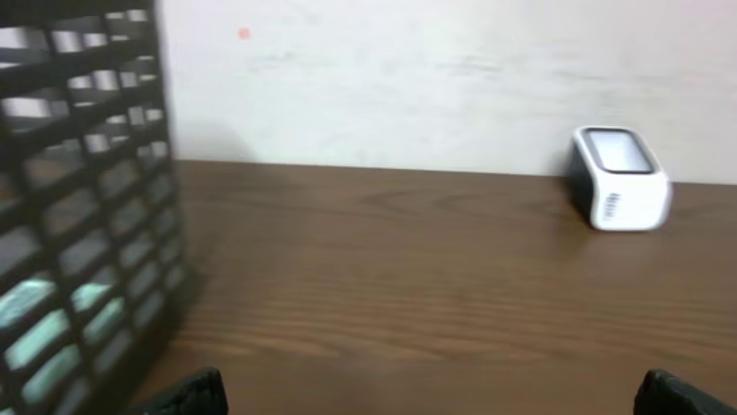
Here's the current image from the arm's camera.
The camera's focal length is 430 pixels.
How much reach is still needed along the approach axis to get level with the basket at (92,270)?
0.113 m from the fingertips.
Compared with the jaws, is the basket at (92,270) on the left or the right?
Left, no doubt.
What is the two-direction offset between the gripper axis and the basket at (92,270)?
The gripper should go 0.166 m left and 0.035 m down.
